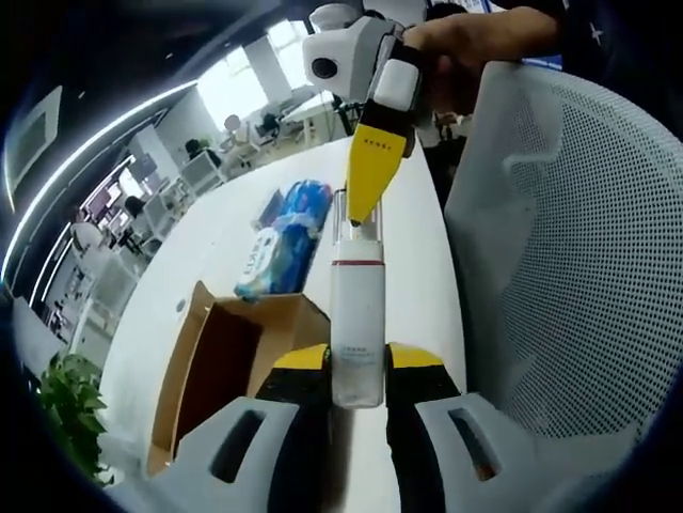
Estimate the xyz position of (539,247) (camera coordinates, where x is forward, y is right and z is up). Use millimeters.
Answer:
(141, 157, 0)

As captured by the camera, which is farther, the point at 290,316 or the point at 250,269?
the point at 250,269

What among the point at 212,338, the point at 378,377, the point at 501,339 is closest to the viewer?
the point at 378,377

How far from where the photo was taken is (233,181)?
37.48 inches

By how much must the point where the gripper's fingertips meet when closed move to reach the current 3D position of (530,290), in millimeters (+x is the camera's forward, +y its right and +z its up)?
(24, 158, 13)

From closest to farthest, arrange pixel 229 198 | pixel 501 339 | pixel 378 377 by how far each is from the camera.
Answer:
pixel 378 377 < pixel 501 339 < pixel 229 198

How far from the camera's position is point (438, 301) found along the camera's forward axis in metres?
0.264

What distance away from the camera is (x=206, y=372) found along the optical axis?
21.5cm

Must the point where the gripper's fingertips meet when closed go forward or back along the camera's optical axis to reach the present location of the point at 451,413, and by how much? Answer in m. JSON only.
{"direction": "back", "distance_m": 0.074}

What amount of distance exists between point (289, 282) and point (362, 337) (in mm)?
247

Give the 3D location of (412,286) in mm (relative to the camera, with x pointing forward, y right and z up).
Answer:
(292, 81, -53)

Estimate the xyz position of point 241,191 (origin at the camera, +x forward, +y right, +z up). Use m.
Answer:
(0.783, -0.425, 0.214)

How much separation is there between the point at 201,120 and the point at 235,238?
233.35 inches

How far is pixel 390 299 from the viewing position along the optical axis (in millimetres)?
290

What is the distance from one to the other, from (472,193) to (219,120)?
239.55 inches

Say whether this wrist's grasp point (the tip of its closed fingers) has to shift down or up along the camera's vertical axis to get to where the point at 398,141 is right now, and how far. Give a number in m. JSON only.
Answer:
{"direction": "up", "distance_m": 0.103}

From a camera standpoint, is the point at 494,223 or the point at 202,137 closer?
the point at 494,223

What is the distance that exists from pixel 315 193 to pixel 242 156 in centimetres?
330.3

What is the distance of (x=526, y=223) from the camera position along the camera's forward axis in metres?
0.161

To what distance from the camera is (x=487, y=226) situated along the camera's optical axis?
9.34 inches

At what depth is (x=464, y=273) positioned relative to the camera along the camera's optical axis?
288 millimetres

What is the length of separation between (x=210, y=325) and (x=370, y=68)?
0.335m

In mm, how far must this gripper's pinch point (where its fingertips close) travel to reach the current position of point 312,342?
109

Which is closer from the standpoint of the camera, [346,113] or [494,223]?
[494,223]

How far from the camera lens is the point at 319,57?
0.129 meters

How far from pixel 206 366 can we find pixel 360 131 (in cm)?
30.9

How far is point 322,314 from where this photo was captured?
0.252m
